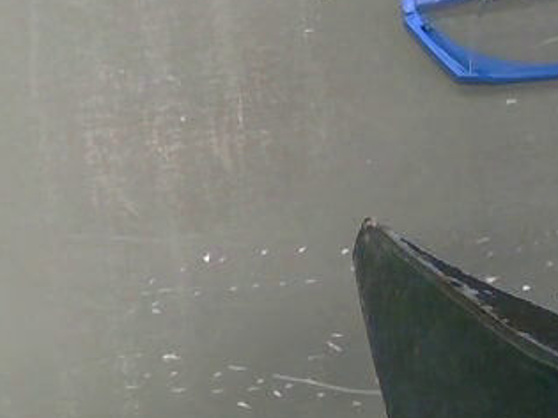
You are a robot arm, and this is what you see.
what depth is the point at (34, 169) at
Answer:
It's 0.276 meters away.
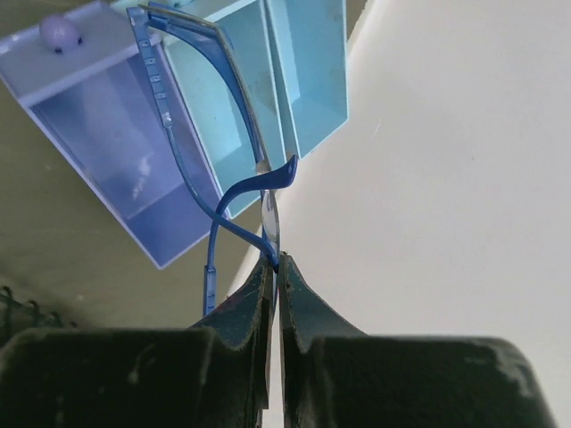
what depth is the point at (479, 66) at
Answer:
It's 0.369 meters away.
